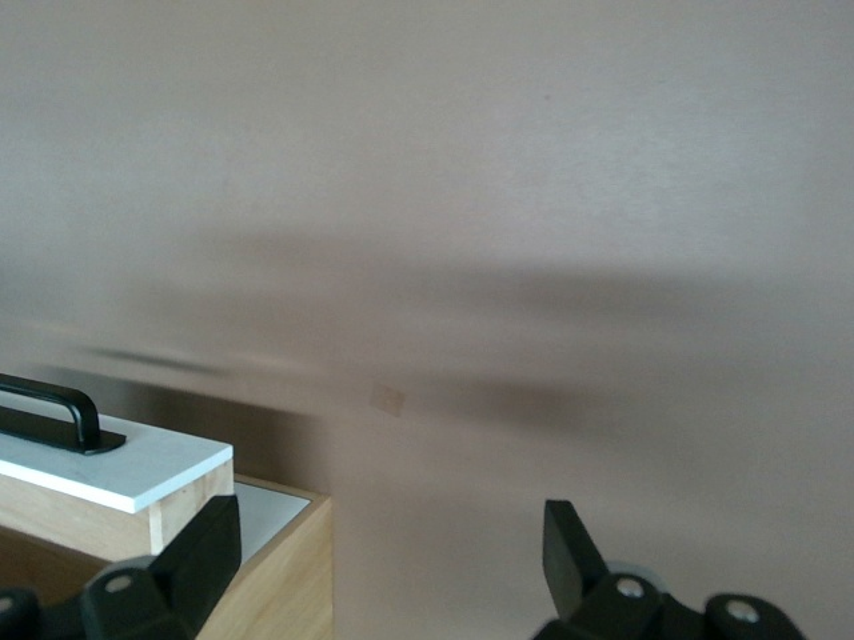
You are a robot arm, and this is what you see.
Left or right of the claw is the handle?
Left

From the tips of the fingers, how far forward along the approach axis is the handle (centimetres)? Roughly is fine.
About 16 centimeters

